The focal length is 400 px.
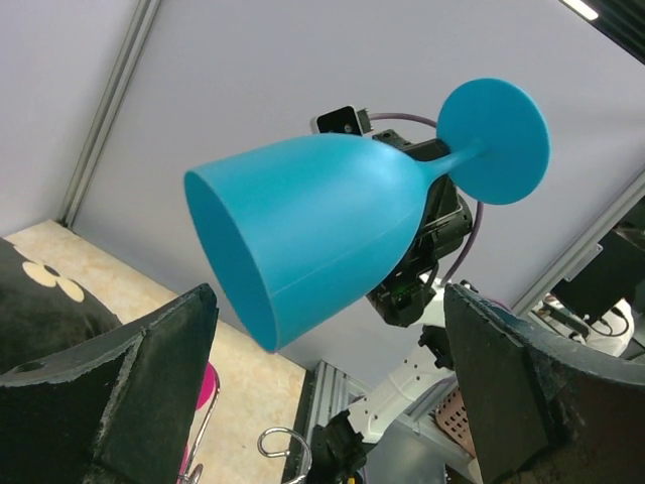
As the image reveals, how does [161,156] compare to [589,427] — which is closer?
[589,427]

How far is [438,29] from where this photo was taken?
741mm

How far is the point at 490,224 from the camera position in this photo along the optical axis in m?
0.866

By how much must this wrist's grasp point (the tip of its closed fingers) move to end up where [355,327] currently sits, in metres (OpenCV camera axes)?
(0.069, 0.194, 0.845)

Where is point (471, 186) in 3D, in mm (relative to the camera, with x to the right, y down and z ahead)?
(87, -34, 237)

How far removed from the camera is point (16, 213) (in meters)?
0.795

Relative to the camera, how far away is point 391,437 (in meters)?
0.948

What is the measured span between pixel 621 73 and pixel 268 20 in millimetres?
683

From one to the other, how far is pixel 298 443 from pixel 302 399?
0.382ft

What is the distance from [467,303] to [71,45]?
0.824 meters

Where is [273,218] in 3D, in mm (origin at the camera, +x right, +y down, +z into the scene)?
(-17, -8, 126)

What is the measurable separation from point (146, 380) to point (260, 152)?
0.290 ft

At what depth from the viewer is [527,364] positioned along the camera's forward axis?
84 millimetres

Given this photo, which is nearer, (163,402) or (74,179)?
(163,402)

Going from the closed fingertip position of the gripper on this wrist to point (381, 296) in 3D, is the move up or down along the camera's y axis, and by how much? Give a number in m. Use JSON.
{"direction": "down", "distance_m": 0.041}

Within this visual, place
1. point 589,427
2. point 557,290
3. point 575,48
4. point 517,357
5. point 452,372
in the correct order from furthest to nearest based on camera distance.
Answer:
point 557,290, point 575,48, point 452,372, point 517,357, point 589,427

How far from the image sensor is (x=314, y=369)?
3.339 ft

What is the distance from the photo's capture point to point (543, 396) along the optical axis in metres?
0.078

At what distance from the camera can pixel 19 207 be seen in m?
0.795

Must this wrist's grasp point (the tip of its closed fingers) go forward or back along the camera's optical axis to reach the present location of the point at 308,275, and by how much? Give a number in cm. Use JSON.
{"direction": "back", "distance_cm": 1.9}

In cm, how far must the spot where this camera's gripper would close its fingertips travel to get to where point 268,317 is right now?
2.5

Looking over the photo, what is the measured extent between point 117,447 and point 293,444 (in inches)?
30.75

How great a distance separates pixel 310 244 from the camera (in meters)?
0.130

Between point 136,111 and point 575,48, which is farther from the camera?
point 136,111

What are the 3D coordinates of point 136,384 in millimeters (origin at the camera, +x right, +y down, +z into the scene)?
(-43, 32, 88)

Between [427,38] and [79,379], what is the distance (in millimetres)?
830

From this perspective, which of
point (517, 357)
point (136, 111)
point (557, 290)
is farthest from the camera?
point (557, 290)
